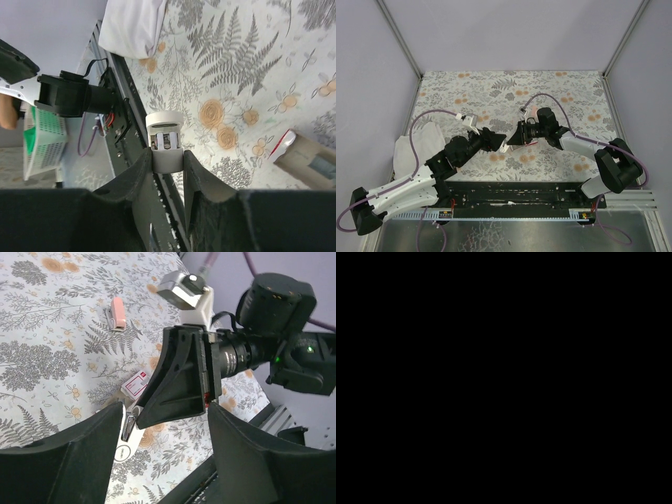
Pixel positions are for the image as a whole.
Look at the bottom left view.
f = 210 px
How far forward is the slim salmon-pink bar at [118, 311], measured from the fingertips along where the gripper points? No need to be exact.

approx. 31 cm

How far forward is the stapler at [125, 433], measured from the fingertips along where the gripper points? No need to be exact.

approx. 2 cm

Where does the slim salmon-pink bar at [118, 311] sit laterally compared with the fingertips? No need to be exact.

10 cm to the left

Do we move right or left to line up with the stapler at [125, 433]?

left

